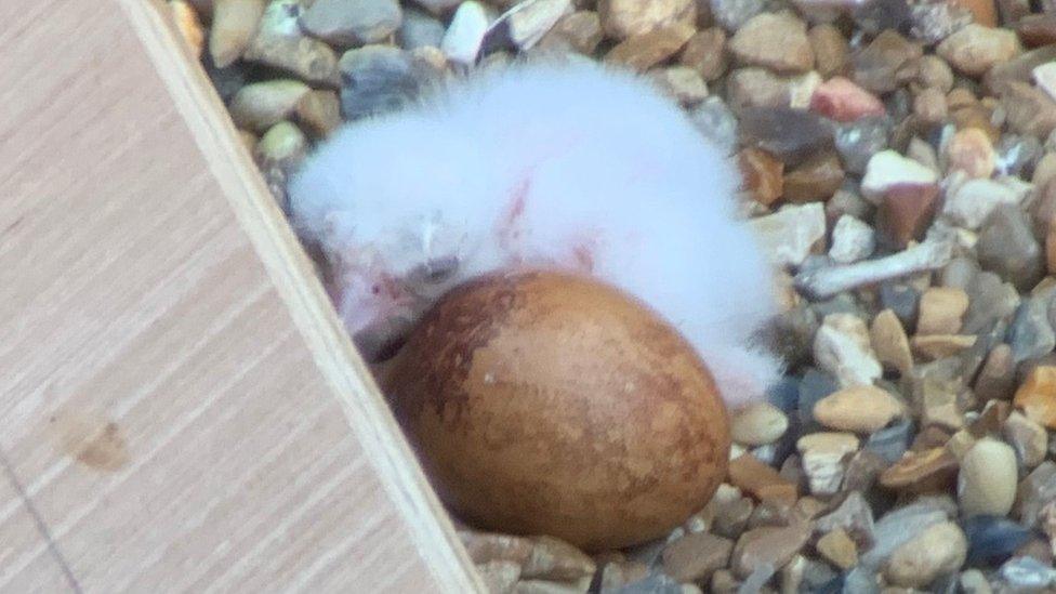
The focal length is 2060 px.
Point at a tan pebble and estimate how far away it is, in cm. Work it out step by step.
Position in the image: (858, 409)
Edges: (814, 411), (905, 407)
Apparent size = sqrt((905 - 814)**2 + (411 - 407)**2) = 91 px
Actual size ~ 1.4 cm
Distance from the camera = focal length * actual size / apparent size = 2060 * 1.4 / 91 = 31.7 cm
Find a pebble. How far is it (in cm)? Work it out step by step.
Position in the image: (784, 133)
Edges: (741, 124), (831, 142)
Apparent size = sqrt((831 - 741)**2 + (142 - 124)**2) = 92 px
Actual size ~ 1.5 cm
Distance from the camera = focal length * actual size / apparent size = 2060 * 1.5 / 92 = 33.6 cm
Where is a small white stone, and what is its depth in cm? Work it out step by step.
Position in the image: (791, 232)
Edges: (763, 247), (823, 214)
Apparent size = sqrt((823 - 763)**2 + (247 - 214)**2) = 68 px
Actual size ~ 1.1 cm
Distance from the camera = focal length * actual size / apparent size = 2060 * 1.1 / 68 = 33.3 cm
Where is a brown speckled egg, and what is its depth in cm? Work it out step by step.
Position in the image: (559, 412)
Edges: (400, 354), (725, 471)
Apparent size = sqrt((725 - 400)**2 + (471 - 354)**2) = 345 px
Actual size ~ 4.7 cm
Distance from the camera = focal length * actual size / apparent size = 2060 * 4.7 / 345 = 28.1 cm
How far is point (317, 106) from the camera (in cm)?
33.9
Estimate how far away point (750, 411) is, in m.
0.31
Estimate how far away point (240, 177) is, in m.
0.20
